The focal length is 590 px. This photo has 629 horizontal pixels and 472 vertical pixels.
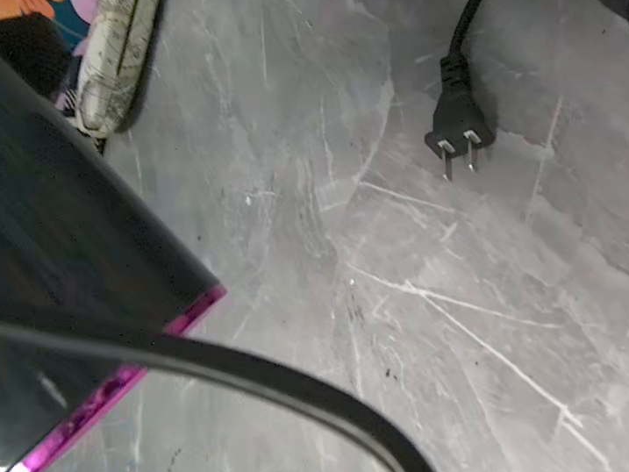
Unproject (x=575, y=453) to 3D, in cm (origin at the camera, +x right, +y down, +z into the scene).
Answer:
(9.0, 7.0, 18.8)

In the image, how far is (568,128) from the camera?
0.215m

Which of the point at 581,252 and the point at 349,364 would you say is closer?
the point at 581,252

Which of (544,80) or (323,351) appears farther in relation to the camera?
(323,351)

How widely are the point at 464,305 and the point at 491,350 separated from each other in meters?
0.022

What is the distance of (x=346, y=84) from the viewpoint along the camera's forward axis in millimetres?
322

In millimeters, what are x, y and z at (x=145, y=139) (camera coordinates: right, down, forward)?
(-124, -70, 494)

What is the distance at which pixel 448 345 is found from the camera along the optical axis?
0.777 ft

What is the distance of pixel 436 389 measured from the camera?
237 millimetres

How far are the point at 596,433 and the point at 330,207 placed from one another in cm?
17.0

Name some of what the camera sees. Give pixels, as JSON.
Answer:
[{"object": "cord", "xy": [268, 381]}]

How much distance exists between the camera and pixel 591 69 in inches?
8.38

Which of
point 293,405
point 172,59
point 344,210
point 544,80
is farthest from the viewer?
point 172,59

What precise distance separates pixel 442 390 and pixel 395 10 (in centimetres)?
18.2

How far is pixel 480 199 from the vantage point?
240mm

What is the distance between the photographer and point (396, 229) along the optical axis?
10.71 inches

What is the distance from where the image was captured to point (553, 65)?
226 mm

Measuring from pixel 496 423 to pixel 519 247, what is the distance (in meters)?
0.064
